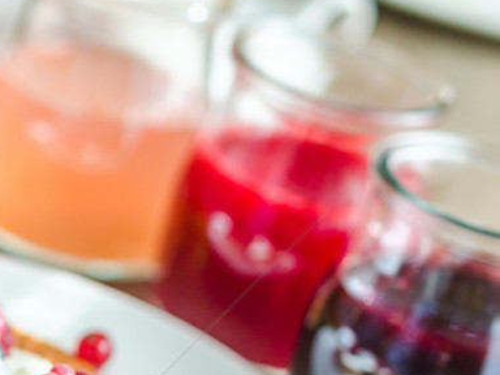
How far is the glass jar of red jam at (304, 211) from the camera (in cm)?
74.0
